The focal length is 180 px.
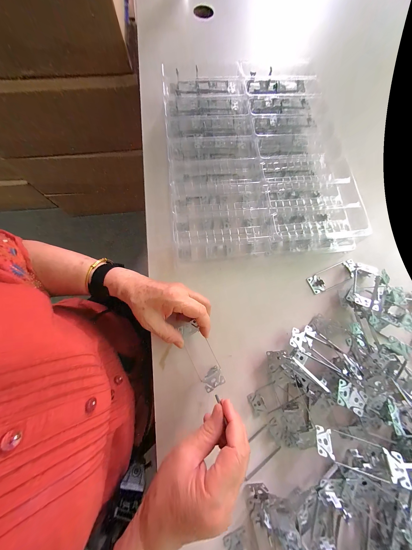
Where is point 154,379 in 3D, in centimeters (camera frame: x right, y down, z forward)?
(-8.4, 17.2, 28.9)

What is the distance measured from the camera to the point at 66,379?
0.562 ft

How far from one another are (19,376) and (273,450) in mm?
340

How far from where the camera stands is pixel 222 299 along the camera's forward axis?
34.7 cm

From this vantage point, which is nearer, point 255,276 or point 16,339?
point 16,339

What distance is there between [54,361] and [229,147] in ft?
1.434

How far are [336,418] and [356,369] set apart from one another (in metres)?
0.091

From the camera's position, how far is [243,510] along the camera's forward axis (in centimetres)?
25.1

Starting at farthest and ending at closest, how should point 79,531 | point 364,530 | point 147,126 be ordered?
point 147,126, point 364,530, point 79,531

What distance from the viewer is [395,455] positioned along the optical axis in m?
0.237

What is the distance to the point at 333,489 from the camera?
23.5 cm

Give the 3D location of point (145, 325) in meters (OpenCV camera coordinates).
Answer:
(-0.088, 0.074, 0.258)

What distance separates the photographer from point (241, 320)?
0.331m

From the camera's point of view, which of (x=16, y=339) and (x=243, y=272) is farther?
(x=243, y=272)

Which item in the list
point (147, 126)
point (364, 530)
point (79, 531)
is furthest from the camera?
point (147, 126)

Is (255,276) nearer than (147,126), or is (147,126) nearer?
(255,276)

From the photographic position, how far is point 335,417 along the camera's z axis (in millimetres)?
290

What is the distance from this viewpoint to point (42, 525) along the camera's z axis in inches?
4.98

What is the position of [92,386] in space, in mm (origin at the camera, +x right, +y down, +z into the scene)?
(-125, 122, 194)

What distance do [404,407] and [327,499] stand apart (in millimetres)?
179

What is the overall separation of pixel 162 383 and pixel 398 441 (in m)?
0.382

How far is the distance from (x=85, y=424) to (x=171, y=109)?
1.734ft

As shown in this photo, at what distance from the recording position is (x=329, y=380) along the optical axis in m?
0.287
